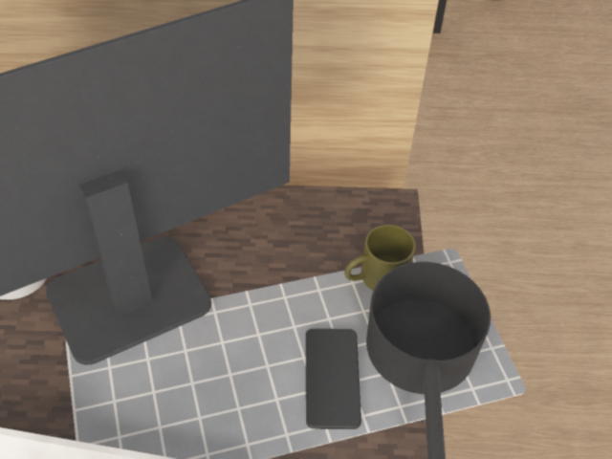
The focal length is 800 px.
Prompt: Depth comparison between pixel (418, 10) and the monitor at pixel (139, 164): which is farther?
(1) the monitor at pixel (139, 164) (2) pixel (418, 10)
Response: (2)

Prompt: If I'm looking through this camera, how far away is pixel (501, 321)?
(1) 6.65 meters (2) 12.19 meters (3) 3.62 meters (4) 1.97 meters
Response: (4)

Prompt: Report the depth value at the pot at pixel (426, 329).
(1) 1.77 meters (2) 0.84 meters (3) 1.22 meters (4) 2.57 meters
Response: (3)

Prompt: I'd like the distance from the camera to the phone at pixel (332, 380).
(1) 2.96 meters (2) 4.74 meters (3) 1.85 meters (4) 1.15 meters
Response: (4)

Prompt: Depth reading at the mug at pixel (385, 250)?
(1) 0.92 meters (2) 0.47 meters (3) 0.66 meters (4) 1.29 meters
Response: (4)

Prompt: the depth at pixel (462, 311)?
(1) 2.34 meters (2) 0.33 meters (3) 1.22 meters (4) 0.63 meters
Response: (3)

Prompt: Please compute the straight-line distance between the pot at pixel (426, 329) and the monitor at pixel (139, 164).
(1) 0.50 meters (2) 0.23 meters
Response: (1)

